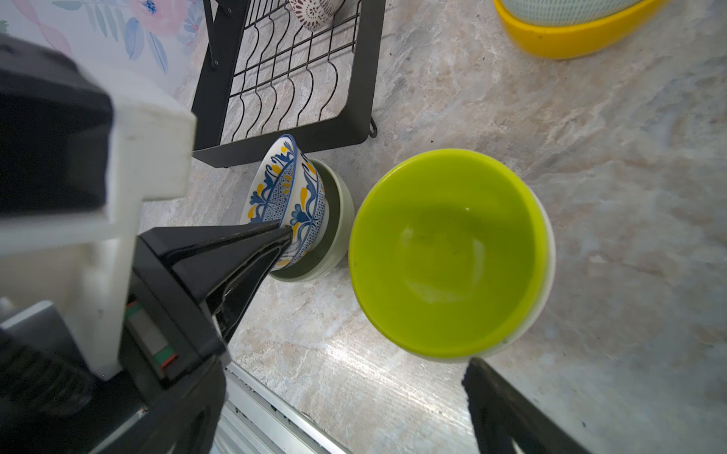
### If the robot picked up the dish rack near (286, 79) and set it down at the lime green bowl near (453, 257), would the object move farther from the camera or closer to the camera?
closer

### Is the straight-line distance from the robot's fingertips to the yellow bowl near (571, 41) at most 20 cm?
no

### What vertical direction in the picture is the lime green bowl near (453, 257) from the dish rack near (286, 79), up or down?
down

### relative to the yellow bowl near (571, 41), is the dish rack near (286, 79) left or right in the picture?
left

### In which horizontal direction in the image should the gripper be moved to increase its clearance from the lime green bowl near (453, 257)?
left

